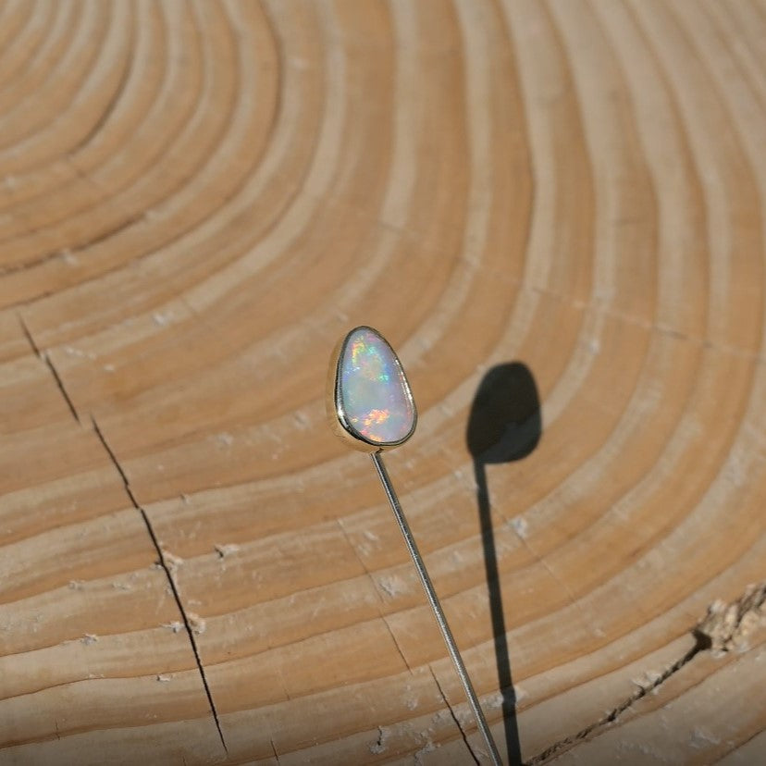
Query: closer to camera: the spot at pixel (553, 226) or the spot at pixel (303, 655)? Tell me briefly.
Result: Pretty sure it's the spot at pixel (303, 655).
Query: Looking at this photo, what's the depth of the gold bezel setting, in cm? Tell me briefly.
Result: It's 15.2 centimetres away.
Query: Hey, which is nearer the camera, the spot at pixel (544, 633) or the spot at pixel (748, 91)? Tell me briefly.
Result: the spot at pixel (544, 633)
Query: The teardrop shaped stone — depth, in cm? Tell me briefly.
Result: 15.5 centimetres from the camera.
